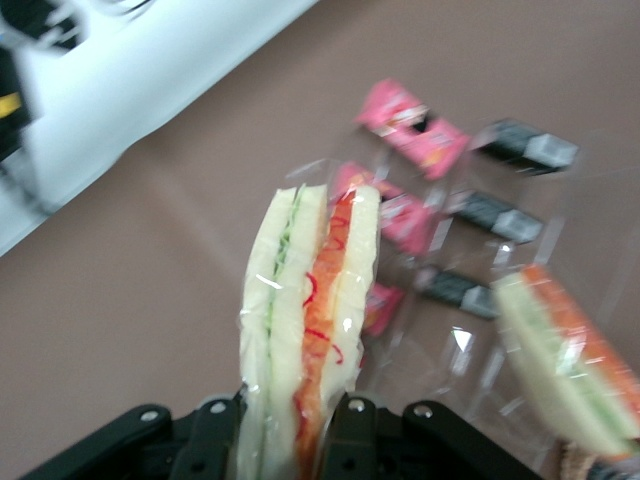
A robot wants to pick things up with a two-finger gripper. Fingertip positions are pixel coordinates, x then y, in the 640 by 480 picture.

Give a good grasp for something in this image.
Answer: [[474, 242], [500, 193]]

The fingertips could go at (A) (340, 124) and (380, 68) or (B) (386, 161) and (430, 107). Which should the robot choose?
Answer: B

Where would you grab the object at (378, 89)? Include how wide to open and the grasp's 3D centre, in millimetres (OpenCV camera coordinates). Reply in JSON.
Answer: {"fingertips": [[392, 163], [425, 105]], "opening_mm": 80, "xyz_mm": [102, -128, 463]}

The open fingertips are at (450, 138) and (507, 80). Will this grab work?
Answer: No

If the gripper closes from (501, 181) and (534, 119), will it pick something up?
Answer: Yes

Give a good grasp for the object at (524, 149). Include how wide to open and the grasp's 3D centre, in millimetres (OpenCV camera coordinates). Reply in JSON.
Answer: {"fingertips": [[490, 179], [549, 123]], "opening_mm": 79, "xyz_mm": [194, -88, 381]}

